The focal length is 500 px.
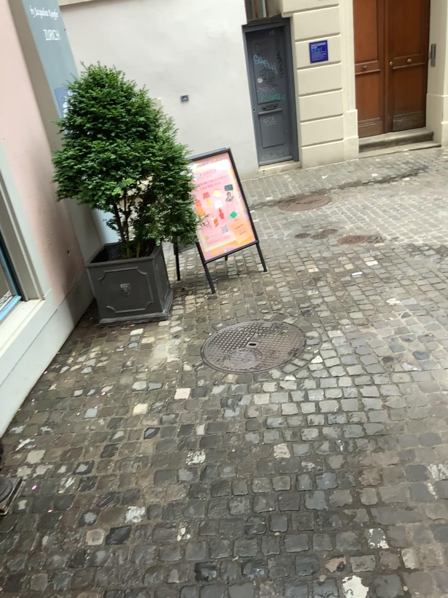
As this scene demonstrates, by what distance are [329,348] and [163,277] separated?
1.52 m

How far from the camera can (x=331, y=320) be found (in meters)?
3.53

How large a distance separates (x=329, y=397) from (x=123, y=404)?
47.6 inches

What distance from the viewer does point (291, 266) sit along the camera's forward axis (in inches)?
181

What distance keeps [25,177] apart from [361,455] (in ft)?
9.22

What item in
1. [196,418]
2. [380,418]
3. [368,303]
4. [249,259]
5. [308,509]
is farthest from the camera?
[249,259]

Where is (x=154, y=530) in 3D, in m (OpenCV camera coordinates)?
(-0.30, 1.02, 2.14)

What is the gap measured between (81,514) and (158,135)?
2.53 m

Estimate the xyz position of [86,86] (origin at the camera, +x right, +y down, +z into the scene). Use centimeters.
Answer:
(-98, -147, 354)

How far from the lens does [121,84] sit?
3.56m

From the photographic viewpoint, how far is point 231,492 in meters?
2.25

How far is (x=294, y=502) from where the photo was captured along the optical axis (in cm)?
215

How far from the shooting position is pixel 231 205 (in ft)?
14.5

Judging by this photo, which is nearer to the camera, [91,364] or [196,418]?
[196,418]

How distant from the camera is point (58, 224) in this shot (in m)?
3.93

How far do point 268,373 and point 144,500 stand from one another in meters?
1.09

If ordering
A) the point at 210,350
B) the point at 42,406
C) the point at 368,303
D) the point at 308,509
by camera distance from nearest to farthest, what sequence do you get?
the point at 308,509 → the point at 42,406 → the point at 210,350 → the point at 368,303

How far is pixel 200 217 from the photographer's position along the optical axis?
170 inches

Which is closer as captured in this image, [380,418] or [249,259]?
[380,418]

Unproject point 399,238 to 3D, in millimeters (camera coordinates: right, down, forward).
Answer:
(1722, -530, 4844)

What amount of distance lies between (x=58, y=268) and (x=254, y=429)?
7.01ft

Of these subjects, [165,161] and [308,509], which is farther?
[165,161]

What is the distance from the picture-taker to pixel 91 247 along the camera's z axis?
438 cm
